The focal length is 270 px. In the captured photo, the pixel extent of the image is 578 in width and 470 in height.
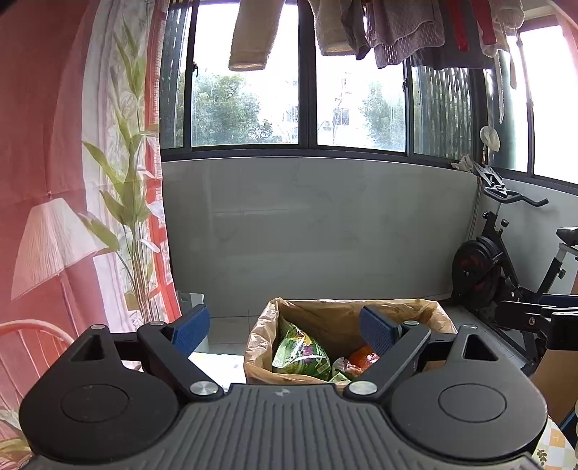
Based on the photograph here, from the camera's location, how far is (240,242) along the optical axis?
155.7 centimetres

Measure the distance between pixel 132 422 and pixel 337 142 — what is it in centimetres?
176.0

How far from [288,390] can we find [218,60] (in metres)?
1.77

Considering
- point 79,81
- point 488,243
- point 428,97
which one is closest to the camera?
point 79,81

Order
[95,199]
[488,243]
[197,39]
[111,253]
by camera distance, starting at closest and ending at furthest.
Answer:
1. [95,199]
2. [111,253]
3. [197,39]
4. [488,243]

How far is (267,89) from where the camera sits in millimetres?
1454

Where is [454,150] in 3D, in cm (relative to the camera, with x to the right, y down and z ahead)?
(136.7, -76.0, 175.5)

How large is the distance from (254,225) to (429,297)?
1.46m

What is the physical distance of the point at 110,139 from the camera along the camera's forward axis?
46.9cm

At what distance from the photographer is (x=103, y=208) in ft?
1.54

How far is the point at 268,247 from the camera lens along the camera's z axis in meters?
1.59

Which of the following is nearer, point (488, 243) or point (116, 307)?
point (116, 307)

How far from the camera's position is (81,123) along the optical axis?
360mm

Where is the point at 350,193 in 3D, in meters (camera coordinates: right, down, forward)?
(0.402, -0.312, 1.570)

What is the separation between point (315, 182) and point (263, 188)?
0.30 metres

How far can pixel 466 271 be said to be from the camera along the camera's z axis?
1552mm

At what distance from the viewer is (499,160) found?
154.9 cm

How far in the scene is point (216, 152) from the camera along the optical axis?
1.49 meters

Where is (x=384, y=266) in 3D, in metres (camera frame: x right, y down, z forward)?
(0.688, 0.141, 1.753)

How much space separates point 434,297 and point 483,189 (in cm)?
98.2

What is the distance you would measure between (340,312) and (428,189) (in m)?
1.55

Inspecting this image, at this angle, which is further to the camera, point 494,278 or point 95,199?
point 494,278
